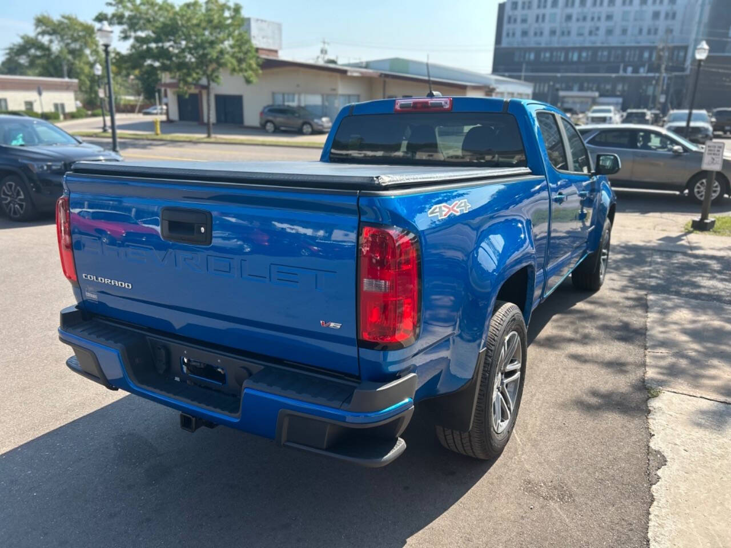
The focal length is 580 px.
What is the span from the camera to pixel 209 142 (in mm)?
29359

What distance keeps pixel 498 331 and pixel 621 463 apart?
1.15 meters

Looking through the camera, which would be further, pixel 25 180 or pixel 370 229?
pixel 25 180

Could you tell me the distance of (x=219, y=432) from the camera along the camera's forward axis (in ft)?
12.1

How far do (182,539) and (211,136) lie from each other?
3157cm

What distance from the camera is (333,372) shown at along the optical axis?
8.12ft

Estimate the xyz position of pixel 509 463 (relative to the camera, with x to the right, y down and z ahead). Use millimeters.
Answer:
(833, 1094, 3332)

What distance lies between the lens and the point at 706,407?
3965 millimetres

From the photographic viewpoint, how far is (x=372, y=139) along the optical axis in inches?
187

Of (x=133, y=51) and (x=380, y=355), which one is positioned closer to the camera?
(x=380, y=355)

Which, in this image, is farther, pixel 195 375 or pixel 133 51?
pixel 133 51

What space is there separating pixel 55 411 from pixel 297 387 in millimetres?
2296

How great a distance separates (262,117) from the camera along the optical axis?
37719 mm

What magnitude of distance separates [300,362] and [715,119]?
45060mm

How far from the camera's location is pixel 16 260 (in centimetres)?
759

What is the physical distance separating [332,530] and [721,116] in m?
43.8

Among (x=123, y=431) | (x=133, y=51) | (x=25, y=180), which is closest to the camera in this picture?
(x=123, y=431)

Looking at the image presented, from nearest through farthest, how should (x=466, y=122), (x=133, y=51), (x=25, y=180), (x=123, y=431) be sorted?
(x=123, y=431)
(x=466, y=122)
(x=25, y=180)
(x=133, y=51)

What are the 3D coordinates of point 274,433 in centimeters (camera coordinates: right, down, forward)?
(-38, 67, 243)

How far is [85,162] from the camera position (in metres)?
3.06

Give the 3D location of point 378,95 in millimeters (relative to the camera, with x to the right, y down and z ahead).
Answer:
(980, -13070, 42094)

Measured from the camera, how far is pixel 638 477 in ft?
10.5

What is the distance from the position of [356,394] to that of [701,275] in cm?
645
